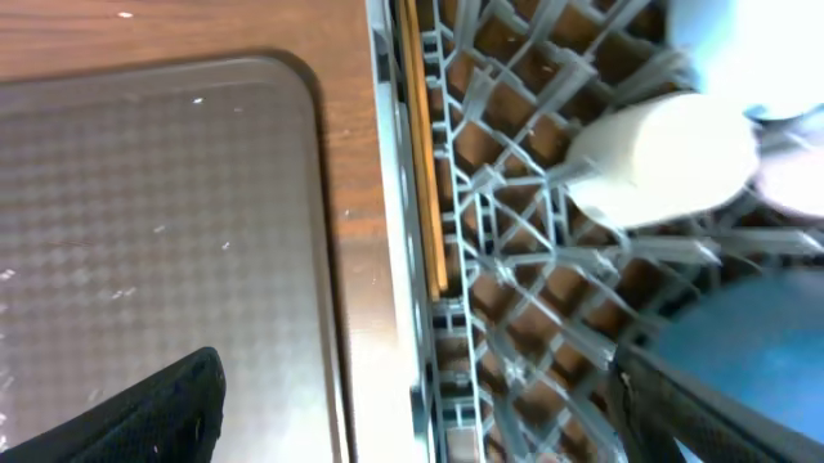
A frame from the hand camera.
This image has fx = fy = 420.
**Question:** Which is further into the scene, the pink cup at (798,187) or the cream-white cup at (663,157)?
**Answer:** pink cup

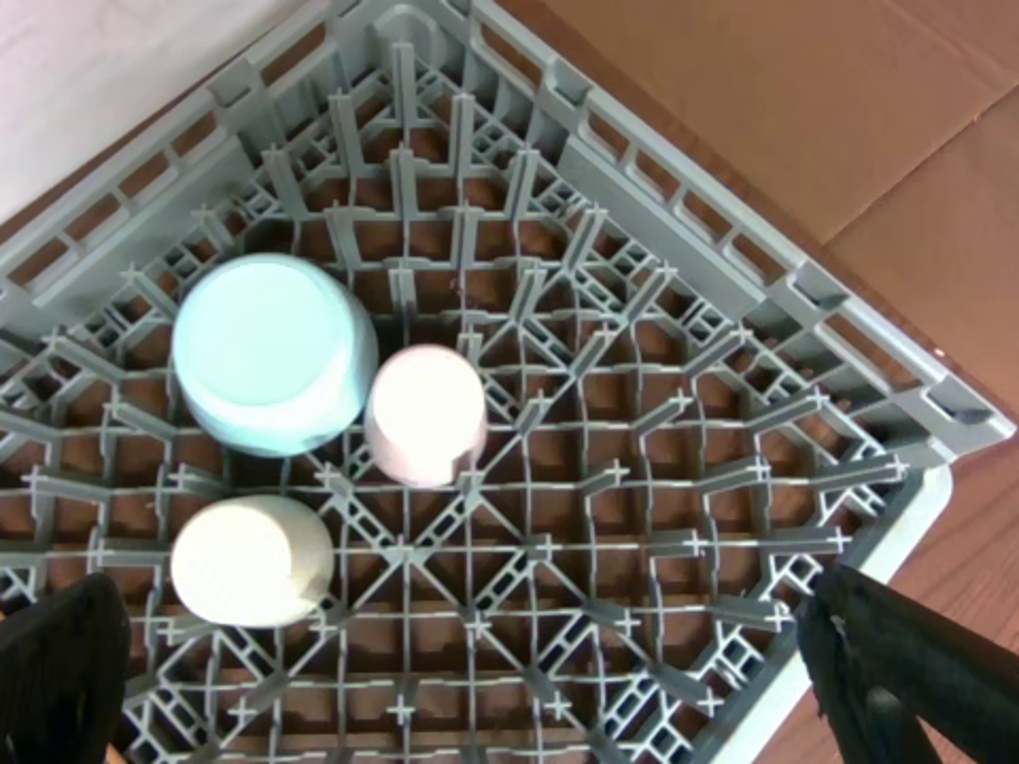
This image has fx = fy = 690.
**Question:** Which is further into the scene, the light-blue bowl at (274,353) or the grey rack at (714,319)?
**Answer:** grey rack

